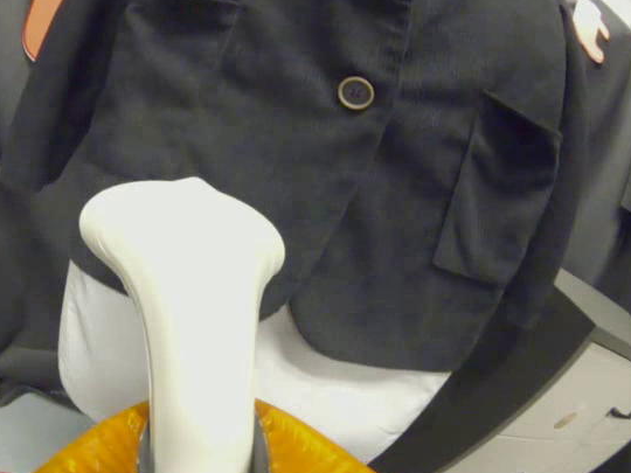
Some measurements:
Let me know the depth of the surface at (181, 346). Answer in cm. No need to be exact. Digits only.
11
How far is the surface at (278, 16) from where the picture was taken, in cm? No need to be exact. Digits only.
21
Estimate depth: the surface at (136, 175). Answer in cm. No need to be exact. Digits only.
23
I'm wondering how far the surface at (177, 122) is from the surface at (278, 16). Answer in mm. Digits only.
111
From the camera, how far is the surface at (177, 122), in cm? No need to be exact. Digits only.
22
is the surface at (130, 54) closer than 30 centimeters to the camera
yes
